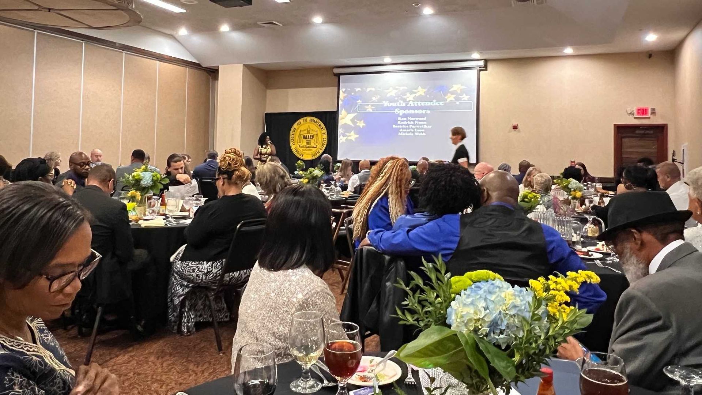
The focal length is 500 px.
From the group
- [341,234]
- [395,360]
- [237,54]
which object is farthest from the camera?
[237,54]

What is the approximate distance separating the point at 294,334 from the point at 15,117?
34.0 ft

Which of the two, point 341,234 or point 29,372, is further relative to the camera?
point 341,234

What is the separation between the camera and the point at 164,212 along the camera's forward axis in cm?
485

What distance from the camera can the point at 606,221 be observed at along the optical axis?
439 cm

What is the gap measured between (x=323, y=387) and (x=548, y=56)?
37.6ft

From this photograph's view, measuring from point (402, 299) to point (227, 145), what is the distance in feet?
36.9

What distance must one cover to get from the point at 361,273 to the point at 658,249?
1.48m

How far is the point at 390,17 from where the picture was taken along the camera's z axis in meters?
10.3

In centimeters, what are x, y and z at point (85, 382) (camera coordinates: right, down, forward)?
(-59, 41, 111)

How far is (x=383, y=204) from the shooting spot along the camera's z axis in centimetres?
374

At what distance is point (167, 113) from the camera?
1247 cm

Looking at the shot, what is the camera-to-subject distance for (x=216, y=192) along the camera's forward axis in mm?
7316

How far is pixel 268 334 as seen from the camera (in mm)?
1718

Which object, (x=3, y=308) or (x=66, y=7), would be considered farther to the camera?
(x=66, y=7)

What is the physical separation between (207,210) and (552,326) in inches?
120

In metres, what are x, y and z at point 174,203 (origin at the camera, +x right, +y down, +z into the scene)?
(-1.64, 0.05, 4.64)

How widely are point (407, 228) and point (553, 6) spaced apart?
813cm

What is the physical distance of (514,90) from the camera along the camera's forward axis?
11461mm

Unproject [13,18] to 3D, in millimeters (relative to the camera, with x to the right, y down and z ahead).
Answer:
(-2828, -1500, 4168)

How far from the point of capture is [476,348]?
0.82 m

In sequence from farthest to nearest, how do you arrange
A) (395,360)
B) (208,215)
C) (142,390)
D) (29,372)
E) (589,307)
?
1. (208,215)
2. (142,390)
3. (589,307)
4. (395,360)
5. (29,372)

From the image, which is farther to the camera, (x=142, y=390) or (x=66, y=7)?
(x=66, y=7)
